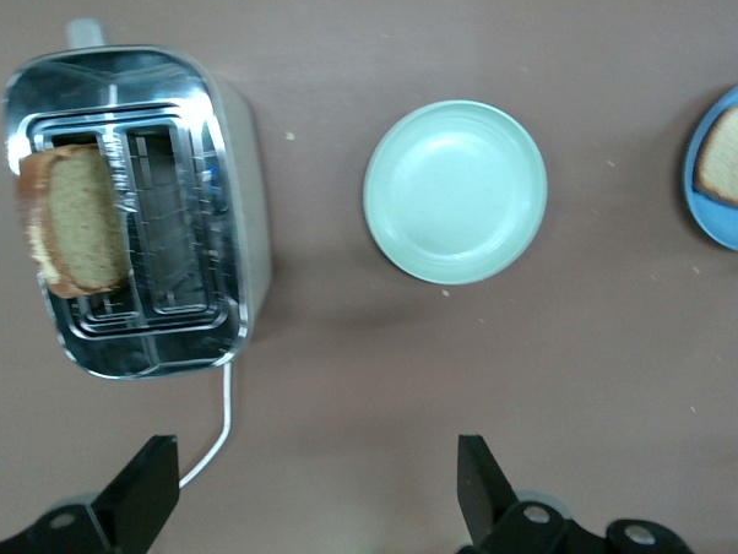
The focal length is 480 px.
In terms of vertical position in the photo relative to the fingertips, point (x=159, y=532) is further down.
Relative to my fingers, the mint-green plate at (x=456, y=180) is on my right.
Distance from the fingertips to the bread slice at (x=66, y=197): 26.0 cm.
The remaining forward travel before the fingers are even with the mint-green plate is 38.0 cm.
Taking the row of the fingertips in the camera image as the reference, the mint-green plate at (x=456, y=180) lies above it.
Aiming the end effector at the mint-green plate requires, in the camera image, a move up.
